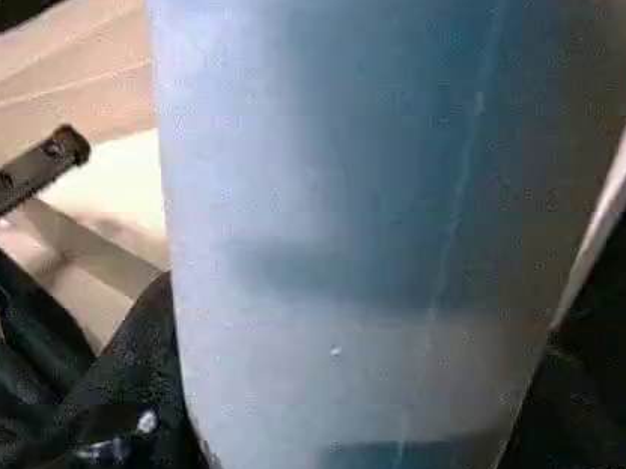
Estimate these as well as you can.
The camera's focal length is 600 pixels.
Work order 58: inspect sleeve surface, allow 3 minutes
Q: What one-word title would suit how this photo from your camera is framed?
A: Closeup
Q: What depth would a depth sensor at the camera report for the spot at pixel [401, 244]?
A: 5.1 centimeters
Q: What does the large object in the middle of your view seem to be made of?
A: Plastic, by the look of it
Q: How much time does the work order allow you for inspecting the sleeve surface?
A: 3 minutes
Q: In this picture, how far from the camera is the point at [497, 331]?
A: 5.8 centimeters
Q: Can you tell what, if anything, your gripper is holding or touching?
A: Not clearly; a big bluish-grey object fills the view
